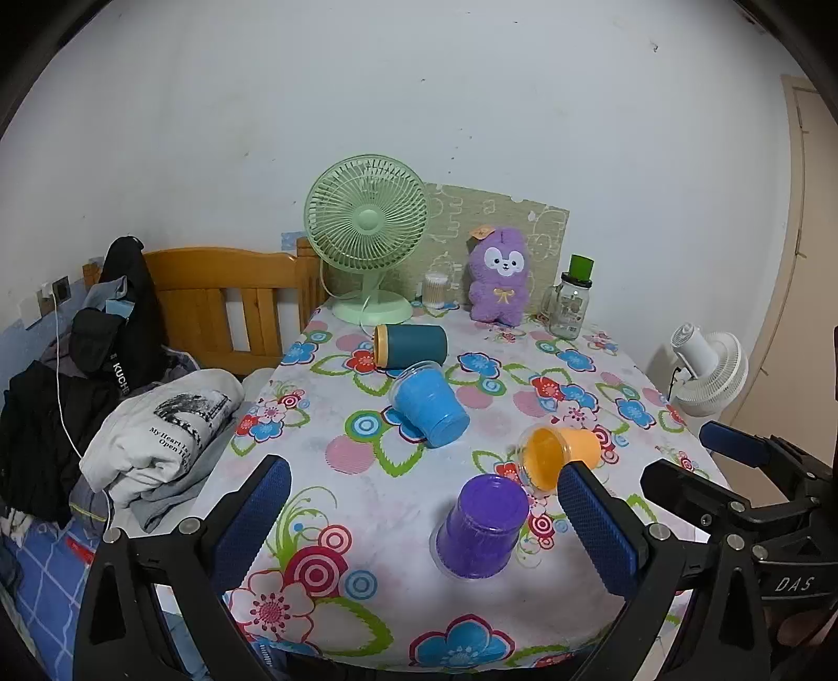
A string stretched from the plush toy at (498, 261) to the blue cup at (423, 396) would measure 43.3 centimeters.
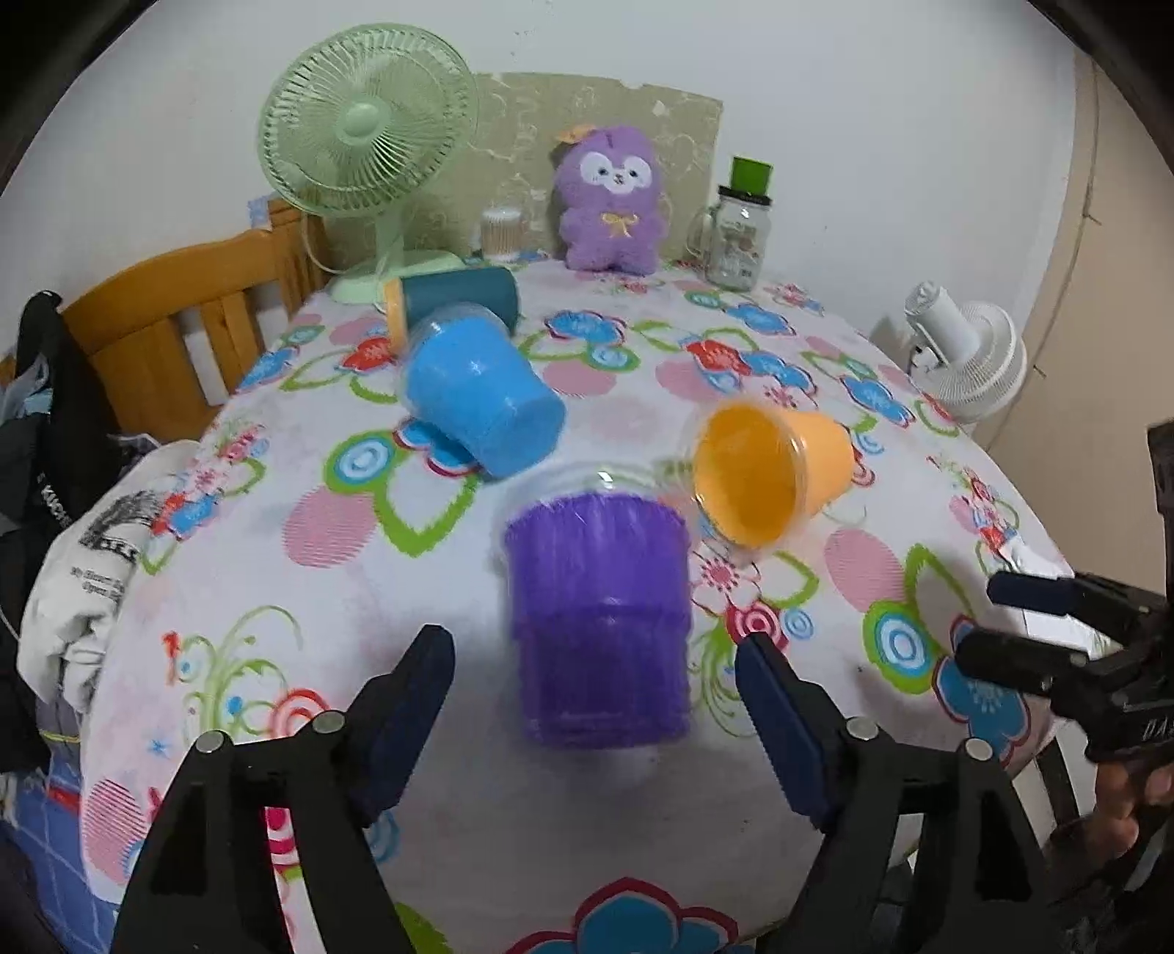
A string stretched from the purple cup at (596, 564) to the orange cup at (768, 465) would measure 12.8 centimeters.
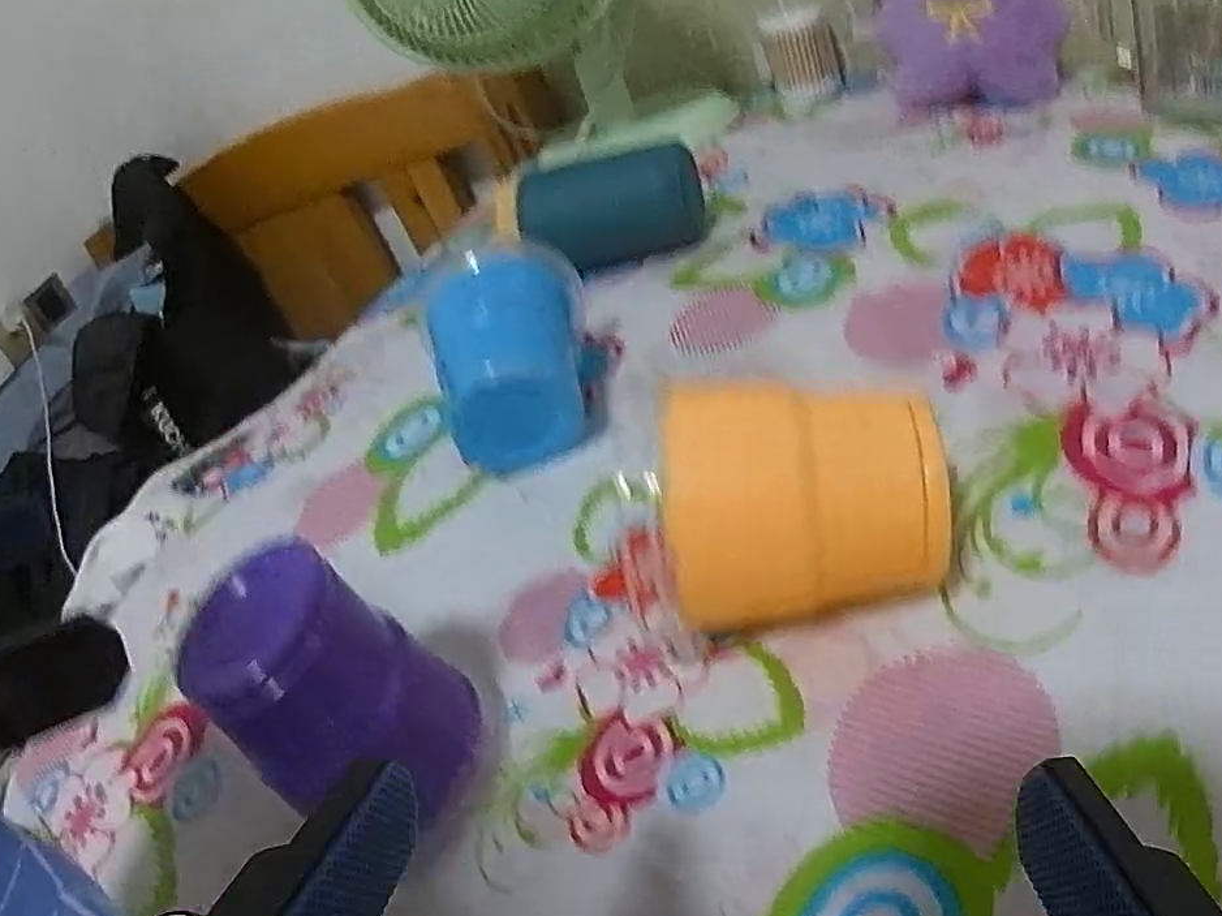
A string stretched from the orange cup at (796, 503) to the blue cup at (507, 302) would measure 17.6 centimeters.
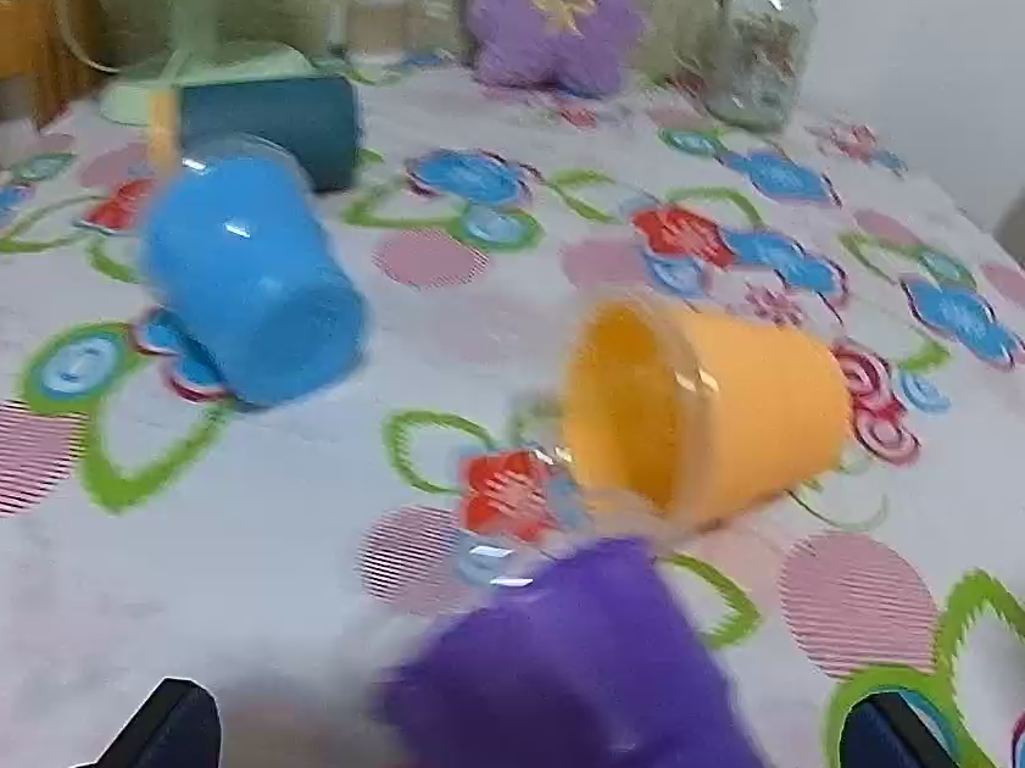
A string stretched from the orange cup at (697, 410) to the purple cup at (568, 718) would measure 9.4 centimeters.
